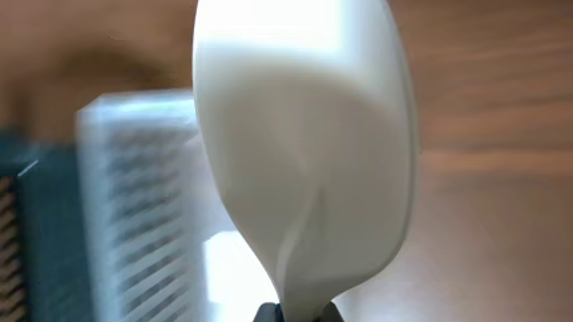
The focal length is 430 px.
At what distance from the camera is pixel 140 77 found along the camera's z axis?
1.004 ft

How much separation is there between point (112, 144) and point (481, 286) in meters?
0.239

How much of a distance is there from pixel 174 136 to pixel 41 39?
5.14 inches

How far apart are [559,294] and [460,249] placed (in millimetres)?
66

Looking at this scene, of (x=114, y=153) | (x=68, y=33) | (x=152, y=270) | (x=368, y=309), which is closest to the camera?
(x=114, y=153)

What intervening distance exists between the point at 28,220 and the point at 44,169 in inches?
1.54

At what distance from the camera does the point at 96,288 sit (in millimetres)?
325

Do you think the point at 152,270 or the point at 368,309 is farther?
the point at 368,309

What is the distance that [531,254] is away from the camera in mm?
266

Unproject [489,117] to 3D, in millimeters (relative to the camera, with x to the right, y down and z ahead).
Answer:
(125, -26, 265)

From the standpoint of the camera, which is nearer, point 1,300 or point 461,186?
point 461,186

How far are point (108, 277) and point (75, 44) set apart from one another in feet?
0.586

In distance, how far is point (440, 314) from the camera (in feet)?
0.916

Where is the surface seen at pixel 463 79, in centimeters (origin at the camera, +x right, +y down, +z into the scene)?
(10.9, -5.0, 26.6)

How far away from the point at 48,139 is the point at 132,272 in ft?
0.480

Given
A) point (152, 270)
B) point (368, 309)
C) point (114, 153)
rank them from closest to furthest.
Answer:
point (114, 153) < point (152, 270) < point (368, 309)

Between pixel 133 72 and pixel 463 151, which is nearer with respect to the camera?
pixel 463 151

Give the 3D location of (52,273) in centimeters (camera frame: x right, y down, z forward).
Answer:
(-18.0, 8.6, 32.8)

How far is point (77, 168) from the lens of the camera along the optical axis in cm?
32.0

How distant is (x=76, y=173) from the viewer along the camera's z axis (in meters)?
0.320

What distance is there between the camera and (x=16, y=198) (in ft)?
1.019

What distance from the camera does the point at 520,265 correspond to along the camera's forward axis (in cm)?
26.7

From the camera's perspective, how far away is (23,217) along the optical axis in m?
0.316
